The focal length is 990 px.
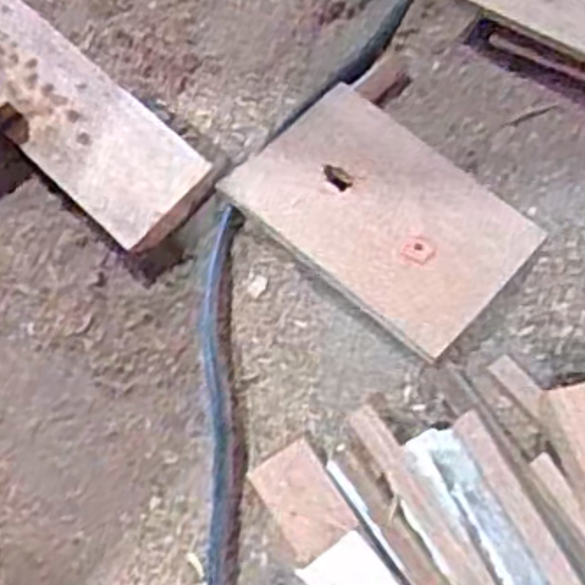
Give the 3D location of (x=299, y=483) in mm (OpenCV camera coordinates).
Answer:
(3, 76, 404)

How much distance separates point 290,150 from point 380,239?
63mm

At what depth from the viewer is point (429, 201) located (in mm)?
443

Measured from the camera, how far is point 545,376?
0.415m

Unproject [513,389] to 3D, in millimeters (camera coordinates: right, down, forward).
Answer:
(92, 40, 412)

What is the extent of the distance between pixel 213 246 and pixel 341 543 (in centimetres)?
14.9

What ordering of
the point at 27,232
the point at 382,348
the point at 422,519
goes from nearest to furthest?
the point at 422,519 < the point at 382,348 < the point at 27,232

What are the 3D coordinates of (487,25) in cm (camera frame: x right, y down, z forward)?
(10.0, -13.6, 49.4)

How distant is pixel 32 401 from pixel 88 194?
0.095 m

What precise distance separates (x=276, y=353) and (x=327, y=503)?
0.069 m

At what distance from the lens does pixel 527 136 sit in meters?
0.468

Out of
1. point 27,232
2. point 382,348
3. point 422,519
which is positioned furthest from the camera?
point 27,232

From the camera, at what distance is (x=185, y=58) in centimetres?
50.3

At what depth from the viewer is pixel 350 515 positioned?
39.6cm

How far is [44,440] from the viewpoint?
1.407ft

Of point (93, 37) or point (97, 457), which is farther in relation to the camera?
point (93, 37)

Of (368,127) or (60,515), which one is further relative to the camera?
(368,127)

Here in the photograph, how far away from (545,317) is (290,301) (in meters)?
0.112

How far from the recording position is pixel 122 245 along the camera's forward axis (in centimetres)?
44.8

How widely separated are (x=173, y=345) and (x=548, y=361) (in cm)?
16.3

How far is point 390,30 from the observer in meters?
0.515

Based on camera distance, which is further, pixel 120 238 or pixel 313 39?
pixel 313 39

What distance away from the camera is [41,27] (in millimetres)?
497
